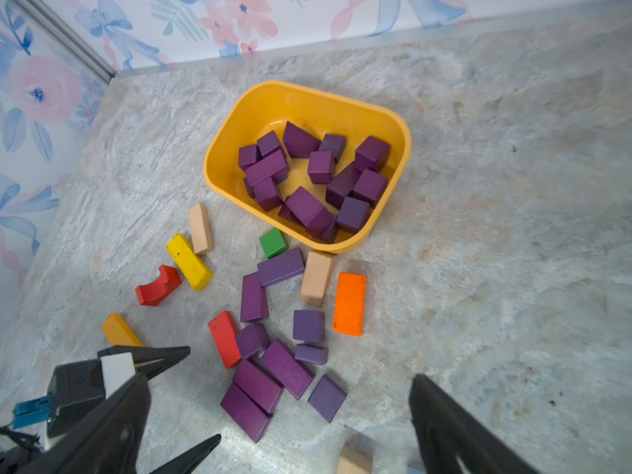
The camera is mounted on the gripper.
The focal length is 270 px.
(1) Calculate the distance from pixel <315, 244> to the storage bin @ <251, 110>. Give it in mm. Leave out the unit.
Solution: 199
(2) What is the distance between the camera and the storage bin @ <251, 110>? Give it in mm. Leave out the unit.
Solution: 345
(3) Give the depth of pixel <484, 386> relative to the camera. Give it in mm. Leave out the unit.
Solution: 253
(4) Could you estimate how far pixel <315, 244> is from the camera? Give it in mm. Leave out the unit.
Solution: 271
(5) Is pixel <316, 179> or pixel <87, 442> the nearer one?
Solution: pixel <87, 442>
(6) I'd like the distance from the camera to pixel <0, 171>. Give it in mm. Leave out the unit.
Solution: 475
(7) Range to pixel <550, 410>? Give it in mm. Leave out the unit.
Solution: 241
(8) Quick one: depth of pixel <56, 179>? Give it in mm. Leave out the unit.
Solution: 538
